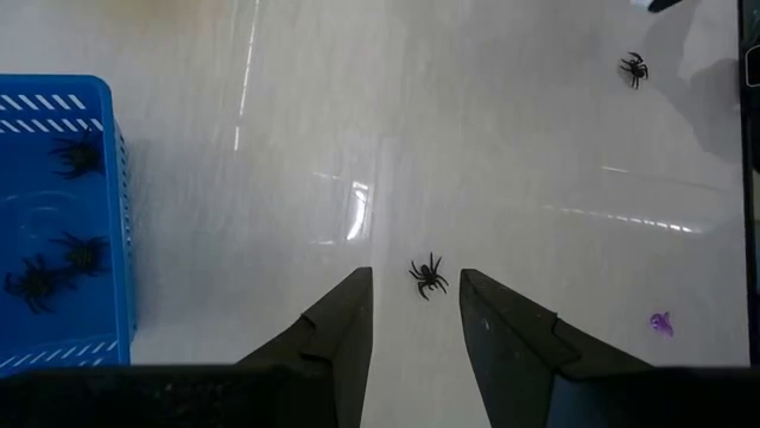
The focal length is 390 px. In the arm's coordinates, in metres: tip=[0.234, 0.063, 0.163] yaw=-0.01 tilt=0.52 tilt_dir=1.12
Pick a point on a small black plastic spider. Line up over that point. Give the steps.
Small black plastic spider: at (80, 155)
Where the gripper would land: (340, 273)
Error right in the picture ≈ -0.163 m
Error up in the picture ≈ 0.072 m
Picture right, in the arm's axes = (cos(yaw), sin(yaw)) = (cos(-0.01), sin(-0.01)) = (1.000, -0.010)
Picture up, in the arm's axes = (-sin(yaw), cos(yaw)) = (0.010, 1.000)
Move = error right · picture right + error up · picture up = -0.163 · (1.000, -0.010) + 0.072 · (0.010, 1.000) = (-0.162, 0.074) m
New position = tip + move = (0.234, 0.063) + (-0.162, 0.074) = (0.072, 0.137) m
Length of the move = √((-0.162)² + 0.074²) = 0.178 m
Already lined up (within 0.02 m)? 0.178 ≥ 0.02, so no
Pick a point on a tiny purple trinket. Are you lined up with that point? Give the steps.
Tiny purple trinket: at (660, 319)
Where the gripper would land: (340, 273)
Error right in the picture ≈ 0.298 m
Error up in the picture ≈ -0.045 m
Picture right, in the arm's axes = (cos(yaw), sin(yaw)) = (cos(-0.01), sin(-0.01)) = (1.000, -0.010)
Picture up, in the arm's axes = (-sin(yaw), cos(yaw)) = (0.010, 1.000)
Move = error right · picture right + error up · picture up = 0.298 · (1.000, -0.010) + (-0.045) · (0.010, 1.000) = (0.298, -0.048) m
New position = tip + move = (0.234, 0.063) + (0.298, -0.048) = (0.532, 0.015) m
Length of the move = √(0.298² + (-0.048)²) = 0.302 m
Lined up (within 0.02 m)? 0.302 ≥ 0.02, so no
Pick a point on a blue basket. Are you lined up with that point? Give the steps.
Blue basket: at (54, 106)
Where the gripper would land: (340, 273)
Error right in the picture ≈ -0.162 m
Error up in the picture ≈ 0.090 m
Picture right, in the arm's axes = (cos(yaw), sin(yaw)) = (cos(-0.01), sin(-0.01)) = (1.000, -0.010)
Picture up, in the arm's axes = (-sin(yaw), cos(yaw)) = (0.010, 1.000)
Move = error right · picture right + error up · picture up = -0.162 · (1.000, -0.010) + 0.090 · (0.010, 1.000) = (-0.161, 0.092) m
New position = tip + move = (0.234, 0.063) + (-0.161, 0.092) = (0.073, 0.155) m
Length of the move = √((-0.161)² + 0.092²) = 0.185 m
Lined up (within 0.02 m)? 0.185 ≥ 0.02, so no
